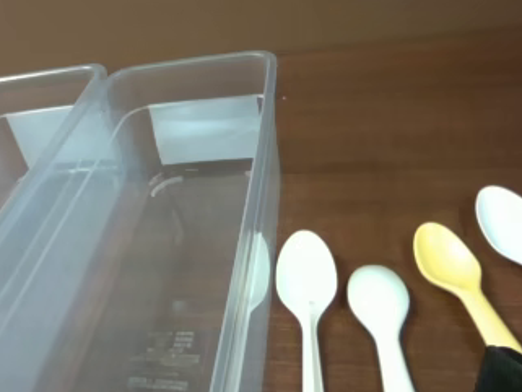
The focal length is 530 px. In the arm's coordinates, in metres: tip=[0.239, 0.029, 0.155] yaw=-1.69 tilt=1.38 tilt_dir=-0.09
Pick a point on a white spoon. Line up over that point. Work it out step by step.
White spoon: pixel (378, 293)
Going straight down, the gripper lands: below the picture
Gap right in the picture ≈ 0.062 m
Gap up in the picture ≈ 0.156 m
Picture right, in the arm's axes = (cos(yaw), sin(yaw)) = (cos(-1.69), sin(-1.69)) = (-0.119, -0.993)
Picture up, in the arm's axes = (-sin(yaw), cos(yaw)) = (0.993, -0.119)
Move = gap right · picture right + gap up · picture up = 0.062 · (-0.119, -0.993) + 0.156 · (0.993, -0.119) = (0.148, -0.080) m
New position = tip + move = (0.239, 0.029) + (0.148, -0.080) = (0.387, -0.051) m
Distance to move = √(0.148² + (-0.080)²) = 0.168 m
Lined up already (within 0.02 m)? 0.168 ≥ 0.02, so no
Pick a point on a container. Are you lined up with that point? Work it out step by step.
Container: pixel (70, 251)
Going straight down, the gripper lands: below the picture
Gap right in the picture ≈ -0.137 m
Gap up in the picture ≈ 0.214 m
Picture right, in the arm's axes = (cos(yaw), sin(yaw)) = (cos(-1.69), sin(-1.69)) = (-0.119, -0.993)
Picture up, in the arm's axes = (-sin(yaw), cos(yaw)) = (0.993, -0.119)
Move = gap right · picture right + gap up · picture up = -0.137 · (-0.119, -0.993) + 0.214 · (0.993, -0.119) = (0.229, 0.111) m
New position = tip + move = (0.239, 0.029) + (0.229, 0.111) = (0.468, 0.140) m
Distance to move = √(0.229² + 0.111²) = 0.254 m
Lined up (within 0.02 m)? 0.254 ≥ 0.02, so no
